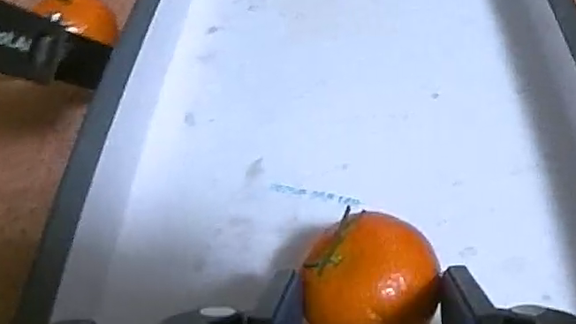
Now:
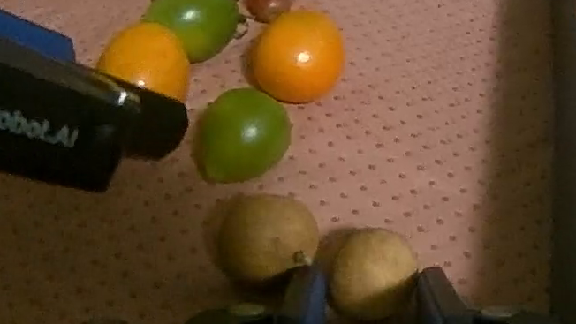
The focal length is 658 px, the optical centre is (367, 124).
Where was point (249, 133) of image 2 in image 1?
out of view
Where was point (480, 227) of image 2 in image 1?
hidden
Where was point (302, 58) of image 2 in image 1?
out of view
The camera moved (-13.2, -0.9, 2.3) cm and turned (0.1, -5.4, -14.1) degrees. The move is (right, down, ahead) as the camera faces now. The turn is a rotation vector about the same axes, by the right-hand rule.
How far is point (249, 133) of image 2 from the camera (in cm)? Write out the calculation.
Match in image 1: out of view, so can't triangulate
Depth by eye: about 18.7 cm
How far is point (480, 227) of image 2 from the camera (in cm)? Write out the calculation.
Match in image 1: hidden, so can't triangulate
Depth by eye: about 19.3 cm
